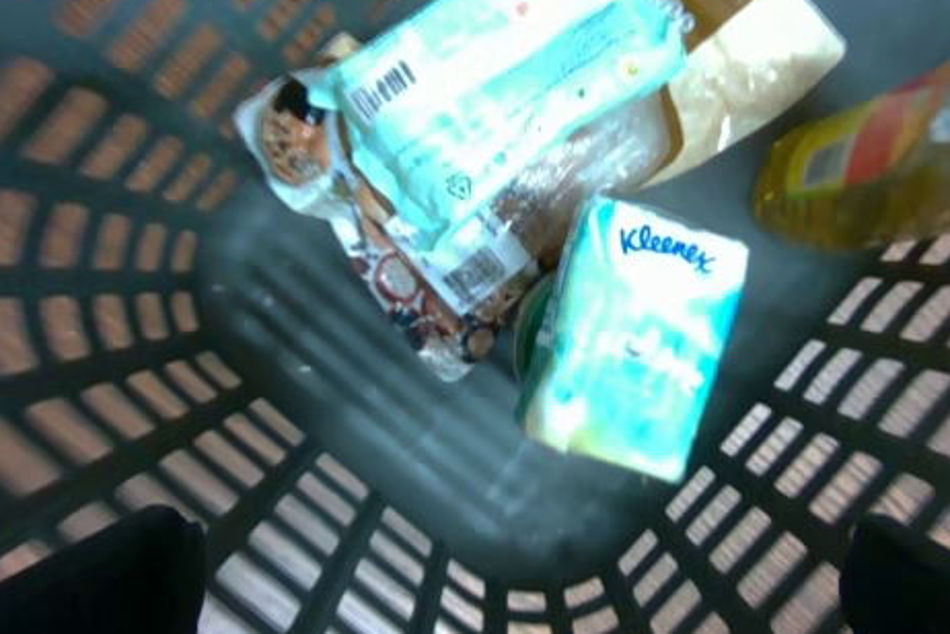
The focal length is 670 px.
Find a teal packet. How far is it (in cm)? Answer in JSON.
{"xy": [634, 334], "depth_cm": 19.5}
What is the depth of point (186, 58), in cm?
20.3
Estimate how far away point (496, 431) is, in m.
0.311
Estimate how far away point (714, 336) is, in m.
0.197
